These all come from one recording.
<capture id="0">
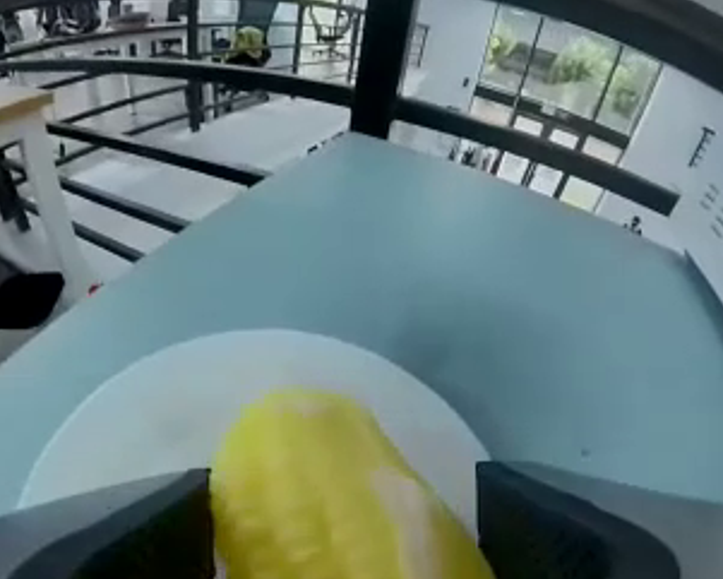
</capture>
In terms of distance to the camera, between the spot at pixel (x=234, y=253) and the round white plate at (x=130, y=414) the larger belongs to the spot at pixel (x=234, y=253).
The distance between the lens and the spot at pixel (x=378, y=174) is 32 cm.
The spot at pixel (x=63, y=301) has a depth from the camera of 79 cm.
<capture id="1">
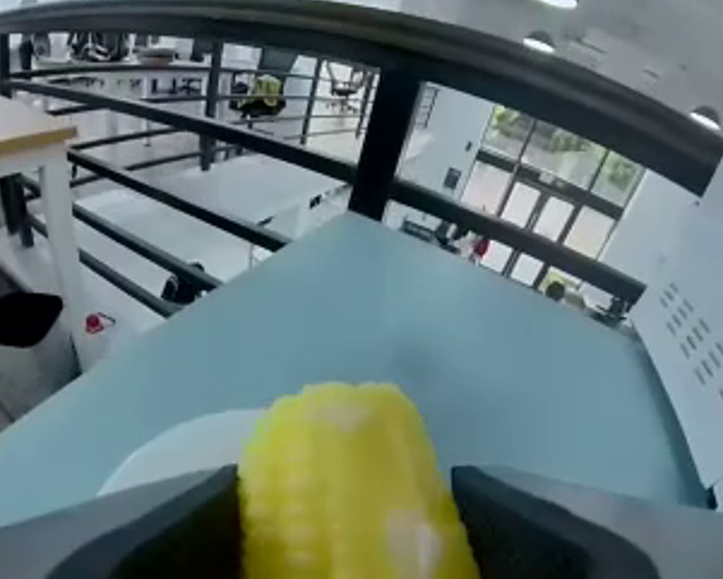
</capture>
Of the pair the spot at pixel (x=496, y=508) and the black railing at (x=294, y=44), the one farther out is the black railing at (x=294, y=44).
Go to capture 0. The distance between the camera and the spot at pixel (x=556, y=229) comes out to 31 cm.
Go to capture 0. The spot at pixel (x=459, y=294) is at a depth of 21 cm.
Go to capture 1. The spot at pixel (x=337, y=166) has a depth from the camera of 54 cm.
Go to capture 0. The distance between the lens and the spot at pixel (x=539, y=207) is 34 cm.
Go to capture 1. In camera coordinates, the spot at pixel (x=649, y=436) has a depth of 25 cm.
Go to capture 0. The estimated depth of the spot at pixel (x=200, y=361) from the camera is 14 cm.
